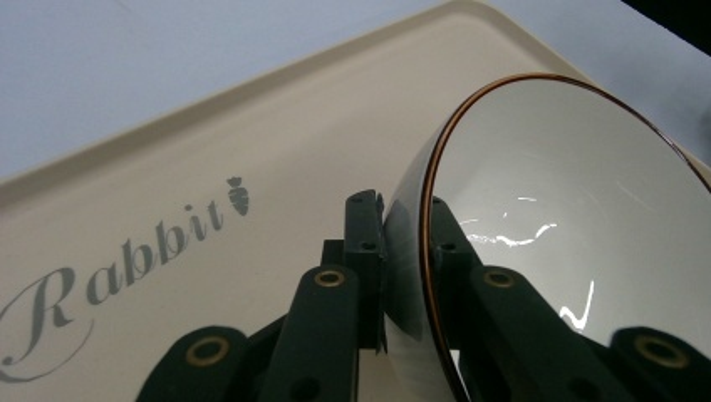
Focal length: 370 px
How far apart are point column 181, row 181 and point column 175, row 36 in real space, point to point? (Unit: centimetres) 10.0 cm
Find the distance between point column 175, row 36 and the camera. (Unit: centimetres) 20.6 cm
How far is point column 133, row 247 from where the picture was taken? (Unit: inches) 5.6 in
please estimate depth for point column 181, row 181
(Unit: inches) 6.3 in
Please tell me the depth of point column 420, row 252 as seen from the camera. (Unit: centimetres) 7.2 cm
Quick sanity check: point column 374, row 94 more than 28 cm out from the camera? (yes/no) no
